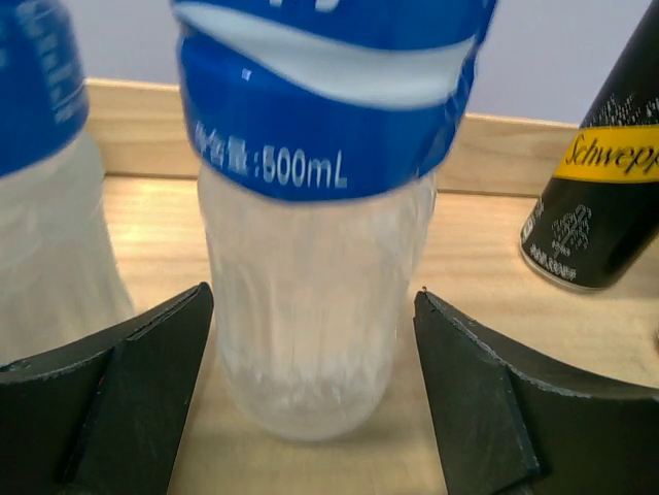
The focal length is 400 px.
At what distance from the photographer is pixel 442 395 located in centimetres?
11.4

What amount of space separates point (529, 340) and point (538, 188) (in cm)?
14.6

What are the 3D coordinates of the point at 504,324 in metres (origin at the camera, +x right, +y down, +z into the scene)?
(0.085, 0.036, 0.193)

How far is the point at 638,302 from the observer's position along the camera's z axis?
0.716 ft

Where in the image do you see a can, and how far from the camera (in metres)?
(602,196), 0.186 metres

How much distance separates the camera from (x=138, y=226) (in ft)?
0.685

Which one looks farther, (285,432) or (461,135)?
(461,135)

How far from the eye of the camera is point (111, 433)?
0.082m

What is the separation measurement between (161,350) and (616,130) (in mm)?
200

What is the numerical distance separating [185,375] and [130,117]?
16.6 cm

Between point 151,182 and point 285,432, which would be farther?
point 151,182

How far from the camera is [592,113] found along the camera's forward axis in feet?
0.616

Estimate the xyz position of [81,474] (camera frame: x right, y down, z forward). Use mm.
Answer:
(-46, 42, 74)

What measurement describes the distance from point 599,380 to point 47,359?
4.17 inches

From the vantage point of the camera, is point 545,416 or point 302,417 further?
point 302,417

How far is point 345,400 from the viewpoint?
139 mm

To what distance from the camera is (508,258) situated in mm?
234

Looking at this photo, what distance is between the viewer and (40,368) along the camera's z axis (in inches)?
2.89
